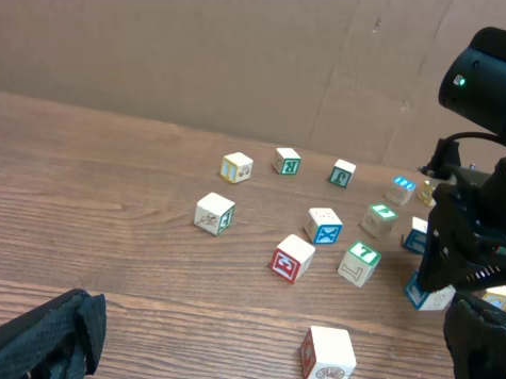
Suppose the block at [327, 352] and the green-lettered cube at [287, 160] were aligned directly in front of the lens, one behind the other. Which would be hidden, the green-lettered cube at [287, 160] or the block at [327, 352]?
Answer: the green-lettered cube
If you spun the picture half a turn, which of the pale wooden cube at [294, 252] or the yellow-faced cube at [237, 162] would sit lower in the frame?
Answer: the yellow-faced cube
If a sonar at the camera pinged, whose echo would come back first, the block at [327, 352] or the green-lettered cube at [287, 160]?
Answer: the block
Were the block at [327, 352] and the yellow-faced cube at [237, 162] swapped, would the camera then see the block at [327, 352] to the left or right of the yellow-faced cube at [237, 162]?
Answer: left
